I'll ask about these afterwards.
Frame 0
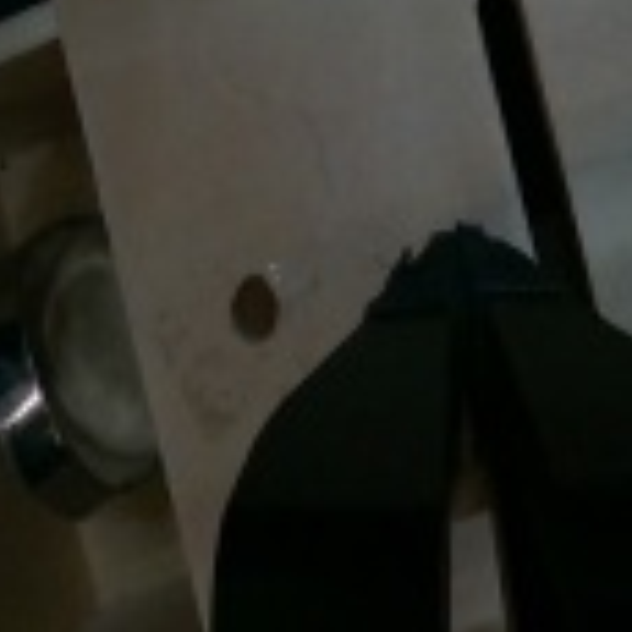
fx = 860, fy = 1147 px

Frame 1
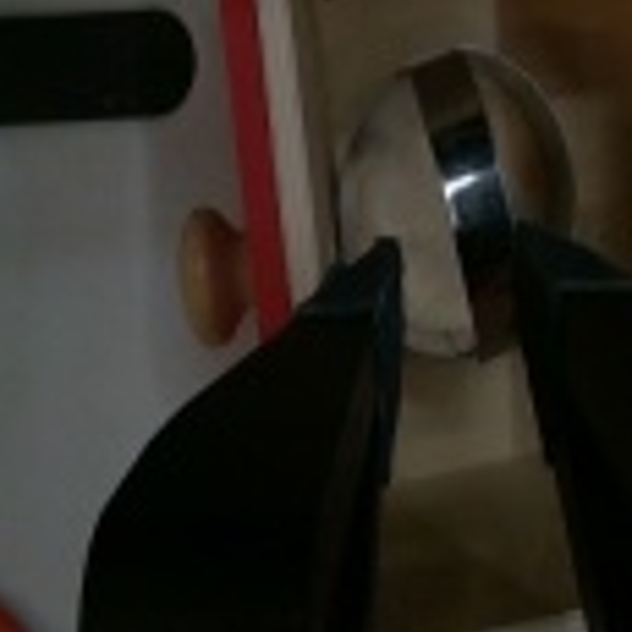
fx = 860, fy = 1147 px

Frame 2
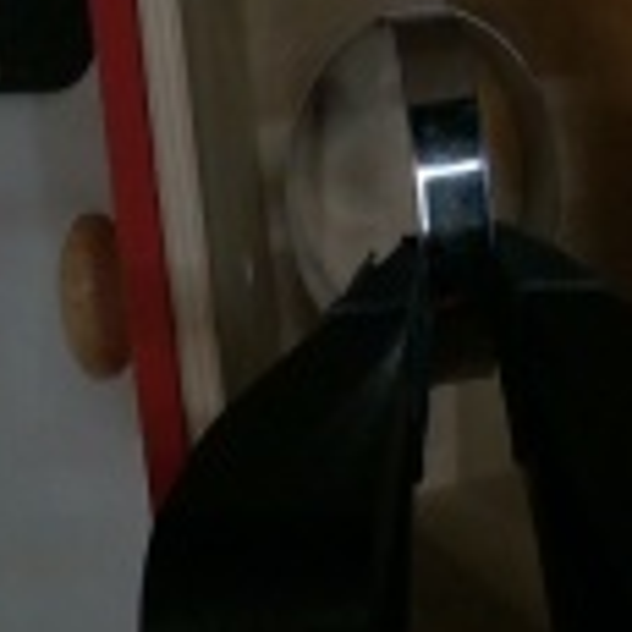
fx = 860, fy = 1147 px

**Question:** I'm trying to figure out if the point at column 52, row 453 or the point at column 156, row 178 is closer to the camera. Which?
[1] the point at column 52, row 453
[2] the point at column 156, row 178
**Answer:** [2] the point at column 156, row 178

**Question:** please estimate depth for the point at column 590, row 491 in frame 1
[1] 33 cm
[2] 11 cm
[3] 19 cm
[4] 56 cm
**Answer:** [2] 11 cm

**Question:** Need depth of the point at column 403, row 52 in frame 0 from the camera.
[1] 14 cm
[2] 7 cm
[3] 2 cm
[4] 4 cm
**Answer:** [1] 14 cm

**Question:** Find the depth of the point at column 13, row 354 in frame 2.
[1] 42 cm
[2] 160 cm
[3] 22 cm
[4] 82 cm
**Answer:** [3] 22 cm

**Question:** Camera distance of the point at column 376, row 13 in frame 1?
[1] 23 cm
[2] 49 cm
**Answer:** [1] 23 cm

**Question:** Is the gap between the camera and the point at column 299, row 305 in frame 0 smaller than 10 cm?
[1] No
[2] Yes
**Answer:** [1] No

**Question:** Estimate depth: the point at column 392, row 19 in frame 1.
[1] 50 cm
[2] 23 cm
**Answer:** [2] 23 cm

